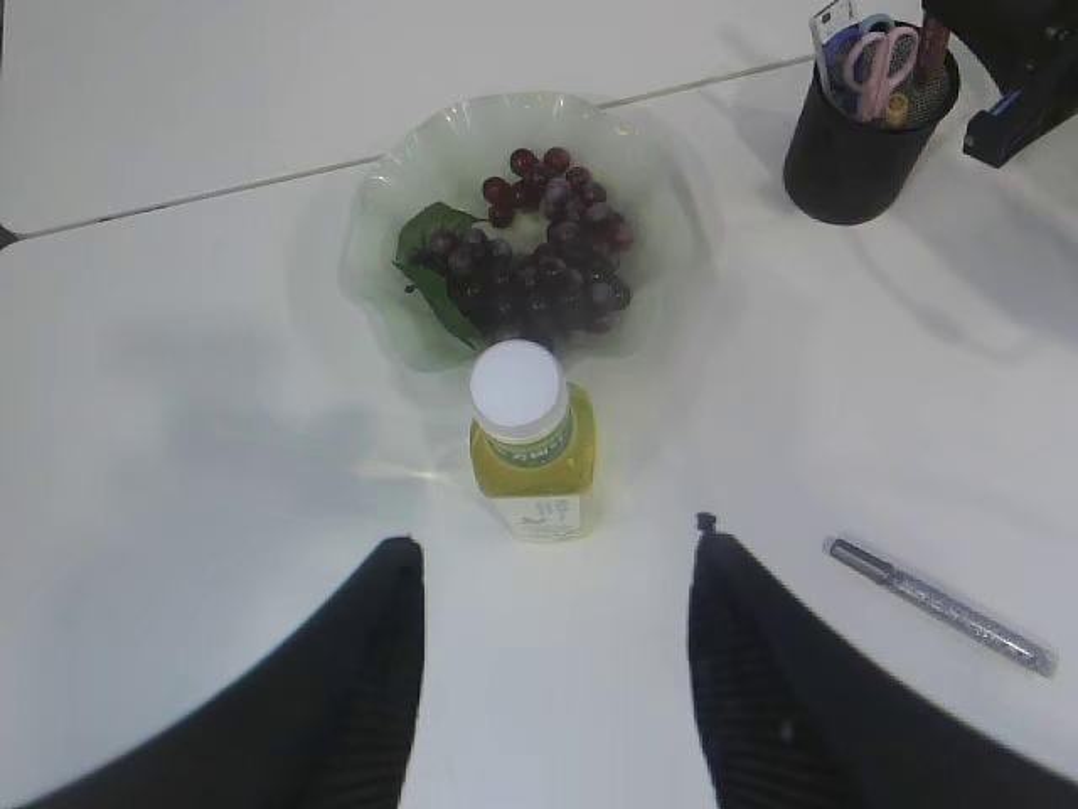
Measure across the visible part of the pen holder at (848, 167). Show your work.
Real span ≈ 7.4 cm
Edge pixels: (802, 111), (921, 149)
Span in the image = √((921 − 802)² + (149 − 111)²) = 125 px
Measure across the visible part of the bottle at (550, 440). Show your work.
Real span ≈ 5.9 cm
Edge pixels: (470, 440), (595, 440)
Span in the image = 595 − 470 = 125 px
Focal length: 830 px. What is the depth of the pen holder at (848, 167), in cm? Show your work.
Distance from the camera = focal length × real span ÷ span in the image = 830 × 7.4 ÷ 125 = 49.1 cm
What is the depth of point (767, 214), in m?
0.583
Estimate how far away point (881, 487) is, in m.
0.505
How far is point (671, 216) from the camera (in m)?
0.541
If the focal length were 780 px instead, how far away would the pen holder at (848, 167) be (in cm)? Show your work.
Distance from the camera = focal length × real span ÷ span in the image = 780 × 7.4 ÷ 125 = 46.2 cm
